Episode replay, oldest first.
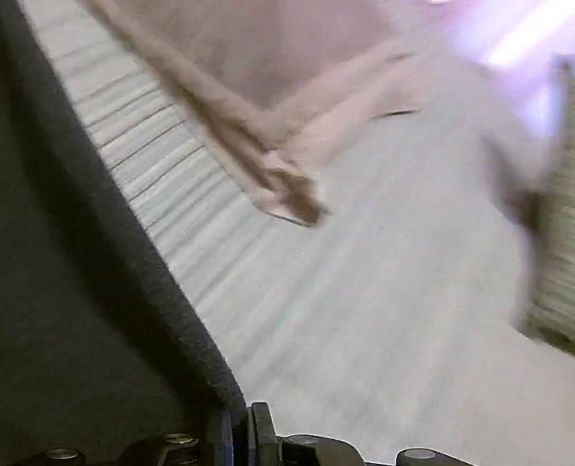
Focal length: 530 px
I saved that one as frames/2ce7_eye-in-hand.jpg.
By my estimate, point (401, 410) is 41.0 centimetres from the camera.
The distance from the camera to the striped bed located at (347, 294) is 44.1 centimetres.
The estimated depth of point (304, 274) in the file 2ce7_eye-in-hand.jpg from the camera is 42.3 centimetres.
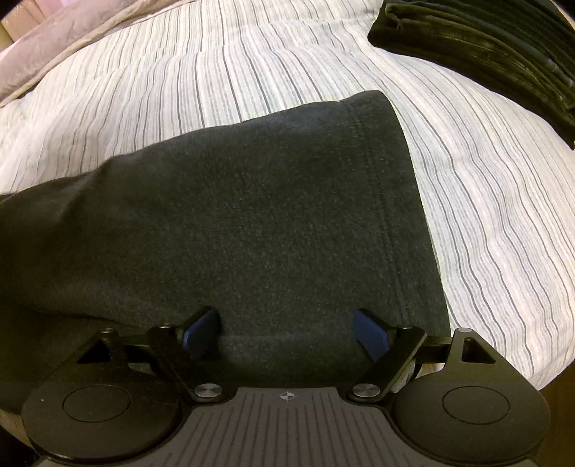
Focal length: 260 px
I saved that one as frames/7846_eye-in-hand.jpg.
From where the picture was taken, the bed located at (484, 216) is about 15.6 centimetres away.
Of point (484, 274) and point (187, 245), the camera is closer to point (187, 245).
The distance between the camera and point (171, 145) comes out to 13.7 centimetres.
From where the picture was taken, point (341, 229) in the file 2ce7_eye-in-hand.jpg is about 47.9 centimetres away.
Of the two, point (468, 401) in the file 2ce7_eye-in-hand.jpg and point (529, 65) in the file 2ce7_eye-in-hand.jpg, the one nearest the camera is point (468, 401) in the file 2ce7_eye-in-hand.jpg.
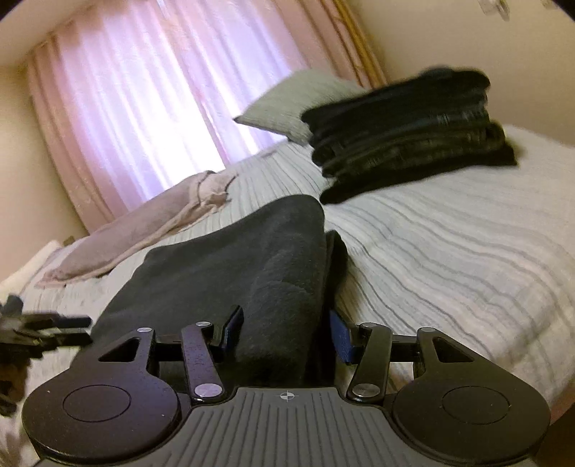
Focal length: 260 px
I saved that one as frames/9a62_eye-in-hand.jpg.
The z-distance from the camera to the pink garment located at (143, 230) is 67.3 centimetres.
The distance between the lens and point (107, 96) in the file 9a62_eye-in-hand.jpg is 146.5 centimetres.
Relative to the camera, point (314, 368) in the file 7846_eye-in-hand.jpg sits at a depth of 10.5 centimetres.
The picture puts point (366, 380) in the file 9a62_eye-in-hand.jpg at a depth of 6.2 centimetres.
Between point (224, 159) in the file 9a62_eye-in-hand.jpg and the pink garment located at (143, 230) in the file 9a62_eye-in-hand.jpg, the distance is 131.4 centimetres.
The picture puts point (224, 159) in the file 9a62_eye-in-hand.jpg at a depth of 183.9 centimetres.
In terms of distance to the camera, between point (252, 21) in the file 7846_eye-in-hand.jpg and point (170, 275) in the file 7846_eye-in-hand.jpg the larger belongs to point (252, 21) in the file 7846_eye-in-hand.jpg.
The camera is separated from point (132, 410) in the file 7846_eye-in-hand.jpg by 4.4 centimetres.
